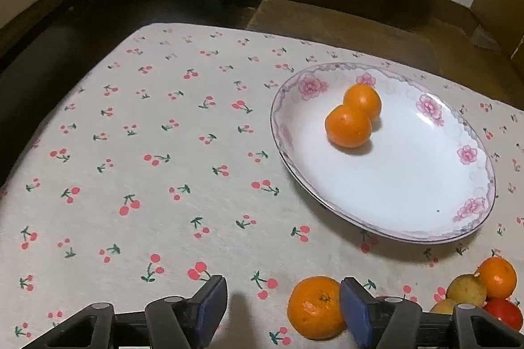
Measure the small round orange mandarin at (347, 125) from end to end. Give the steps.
Physical span ≈ 3.0 cm
Edges: (341, 146), (353, 108)
Span in pixels = √((353 − 341)² + (146 − 108)²) = 40 px
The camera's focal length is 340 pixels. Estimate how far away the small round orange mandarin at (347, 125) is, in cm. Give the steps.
Distance = focal length × physical span ÷ span in pixels = 340 × 3.0 ÷ 40 = 25.5 cm
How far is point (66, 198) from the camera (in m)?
0.198
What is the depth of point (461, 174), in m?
0.259
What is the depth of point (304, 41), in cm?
35.7
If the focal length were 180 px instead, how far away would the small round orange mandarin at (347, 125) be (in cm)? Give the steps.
Distance = focal length × physical span ÷ span in pixels = 180 × 3.0 ÷ 40 = 13.5 cm
